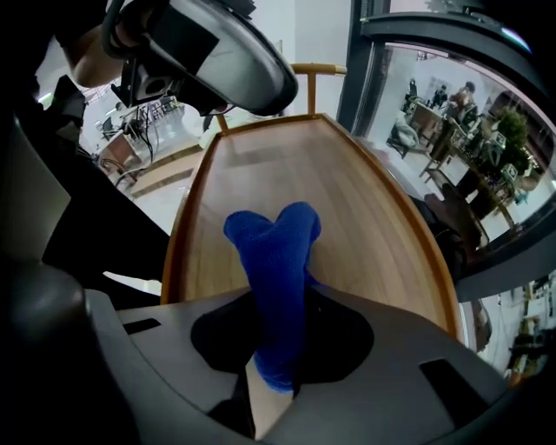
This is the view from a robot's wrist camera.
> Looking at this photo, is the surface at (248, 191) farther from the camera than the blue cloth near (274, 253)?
Yes
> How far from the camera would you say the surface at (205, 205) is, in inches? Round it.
Approx. 7 in
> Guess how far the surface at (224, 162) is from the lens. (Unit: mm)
Approx. 222 mm
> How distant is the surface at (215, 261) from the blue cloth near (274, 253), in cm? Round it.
Approx. 8 cm
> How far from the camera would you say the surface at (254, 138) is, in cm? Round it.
Approx. 26 cm
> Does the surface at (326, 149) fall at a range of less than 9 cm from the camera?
No
